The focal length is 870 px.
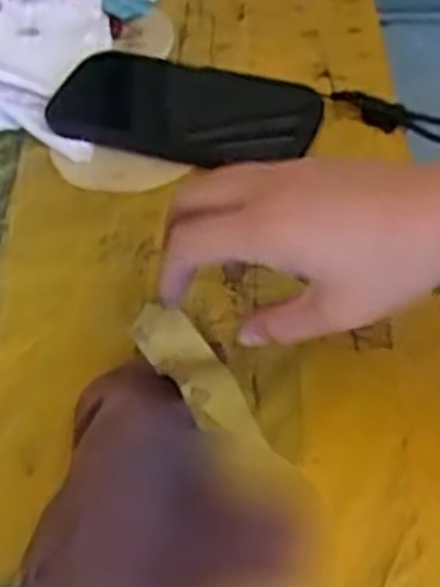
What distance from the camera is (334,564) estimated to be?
359 millimetres

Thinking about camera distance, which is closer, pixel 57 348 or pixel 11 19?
pixel 57 348

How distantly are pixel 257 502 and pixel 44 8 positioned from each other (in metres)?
0.406

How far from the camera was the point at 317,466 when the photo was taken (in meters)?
0.391

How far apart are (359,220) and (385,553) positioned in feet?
0.468

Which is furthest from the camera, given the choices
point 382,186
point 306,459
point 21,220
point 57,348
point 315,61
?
point 315,61

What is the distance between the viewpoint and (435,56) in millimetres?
1636

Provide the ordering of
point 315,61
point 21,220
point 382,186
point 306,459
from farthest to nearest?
1. point 315,61
2. point 21,220
3. point 306,459
4. point 382,186

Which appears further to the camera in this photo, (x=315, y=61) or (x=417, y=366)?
(x=315, y=61)

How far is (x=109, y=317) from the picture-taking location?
46.2cm

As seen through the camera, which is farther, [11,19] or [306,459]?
[11,19]

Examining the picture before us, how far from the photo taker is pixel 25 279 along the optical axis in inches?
19.21

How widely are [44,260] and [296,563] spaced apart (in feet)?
0.762

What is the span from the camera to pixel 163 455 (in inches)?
14.57

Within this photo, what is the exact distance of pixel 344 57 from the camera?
58.6 cm

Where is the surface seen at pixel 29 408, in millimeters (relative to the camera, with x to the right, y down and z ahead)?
(-94, 57, 432)

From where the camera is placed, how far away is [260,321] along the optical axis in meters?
0.389

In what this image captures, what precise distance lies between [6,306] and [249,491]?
0.180 m

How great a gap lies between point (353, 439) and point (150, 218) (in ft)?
0.613

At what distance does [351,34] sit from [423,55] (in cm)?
110.7

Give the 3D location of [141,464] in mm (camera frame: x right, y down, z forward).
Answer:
(-33, 72, 366)

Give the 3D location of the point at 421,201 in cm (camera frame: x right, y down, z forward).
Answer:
(8.1, -3.7, 34.8)

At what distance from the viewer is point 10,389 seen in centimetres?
44.0
